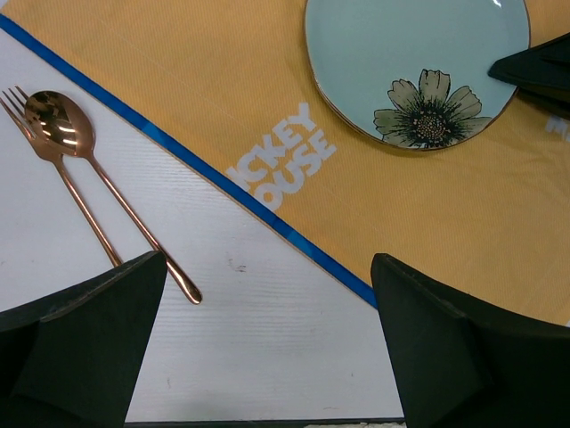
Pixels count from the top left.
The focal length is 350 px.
Considering only the image's vertical axis, the way the orange-yellow cloth at (474, 213) lies from the pale blue plate at (401, 66) is down.
As viewed by the camera, the pale blue plate at (401, 66) sits, relative to the gripper fingers, on the right.
The copper fork at (44, 151) sits, compared with the pale blue plate at (401, 66), to the left in the photo.
Horizontal centring requires the orange-yellow cloth at (474, 213) to move toward the left.
Left/right direction to push the orange-yellow cloth at (474, 213) to the spoon at (54, 116): left.
In this shot, the vertical image direction of the orange-yellow cloth at (474, 213) with respect to the spoon at (54, 116) is down.
